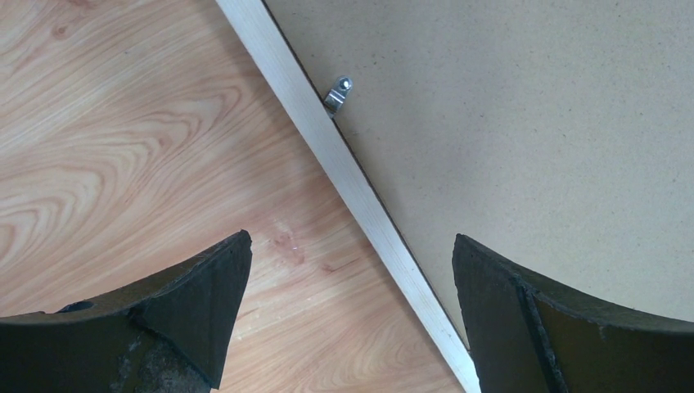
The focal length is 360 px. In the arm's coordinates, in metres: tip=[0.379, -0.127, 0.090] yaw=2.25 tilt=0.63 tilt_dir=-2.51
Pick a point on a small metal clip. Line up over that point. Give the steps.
Small metal clip: at (335, 97)
Going straight down, the gripper lands at: (346, 194)
Error right in the picture: about -0.007 m
Error up in the picture: about 0.058 m
Picture right, in the arm's axes = (cos(yaw), sin(yaw)) = (cos(2.25), sin(2.25)) = (-0.628, 0.778)
Picture up, in the arm's axes = (-sin(yaw), cos(yaw)) = (-0.778, -0.628)
Move = error right * picture right + error up * picture up = -0.007 * (-0.628, 0.778) + 0.058 * (-0.778, -0.628) = (-0.041, -0.042) m
New position = tip + move = (0.379, -0.127) + (-0.041, -0.042) = (0.338, -0.169) m
Length of the move = sqrt((-0.041)^2 + (-0.042)^2) = 0.059 m
Lined up before moving (within 0.02 m)? 0.059 >= 0.02, so no
